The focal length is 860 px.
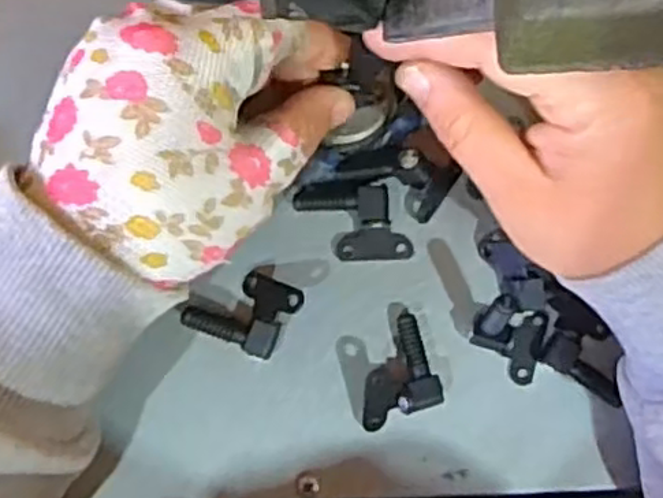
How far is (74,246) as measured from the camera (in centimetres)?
24.4

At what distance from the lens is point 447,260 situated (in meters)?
0.33

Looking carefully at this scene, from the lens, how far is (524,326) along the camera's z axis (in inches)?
13.13

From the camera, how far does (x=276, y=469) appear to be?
328 mm

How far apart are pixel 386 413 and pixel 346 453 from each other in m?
0.02

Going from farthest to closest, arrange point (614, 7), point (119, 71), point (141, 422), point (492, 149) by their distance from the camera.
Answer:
point (141, 422) > point (492, 149) > point (119, 71) > point (614, 7)

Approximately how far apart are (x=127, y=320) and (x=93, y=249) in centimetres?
2.6

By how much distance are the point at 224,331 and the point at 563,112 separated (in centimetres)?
14.8

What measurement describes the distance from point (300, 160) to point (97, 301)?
0.260 ft

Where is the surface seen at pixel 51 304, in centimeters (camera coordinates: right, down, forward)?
(-7.8, 1.6, 24.6)

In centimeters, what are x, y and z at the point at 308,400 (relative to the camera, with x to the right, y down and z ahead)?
(-0.9, 5.8, 33.0)

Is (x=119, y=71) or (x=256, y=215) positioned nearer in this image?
(x=119, y=71)

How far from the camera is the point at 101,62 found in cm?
24.7

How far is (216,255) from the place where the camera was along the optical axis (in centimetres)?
26.6

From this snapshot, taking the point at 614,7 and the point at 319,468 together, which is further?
the point at 319,468

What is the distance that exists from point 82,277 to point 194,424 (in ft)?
0.34

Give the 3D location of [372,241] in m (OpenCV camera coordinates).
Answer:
(0.016, -0.003, 0.332)

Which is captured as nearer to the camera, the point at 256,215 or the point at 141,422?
the point at 256,215

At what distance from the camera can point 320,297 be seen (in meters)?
0.33

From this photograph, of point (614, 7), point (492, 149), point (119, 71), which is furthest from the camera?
point (492, 149)

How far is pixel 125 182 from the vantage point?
0.24 metres

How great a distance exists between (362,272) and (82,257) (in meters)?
0.12

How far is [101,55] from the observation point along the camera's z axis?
9.75 inches
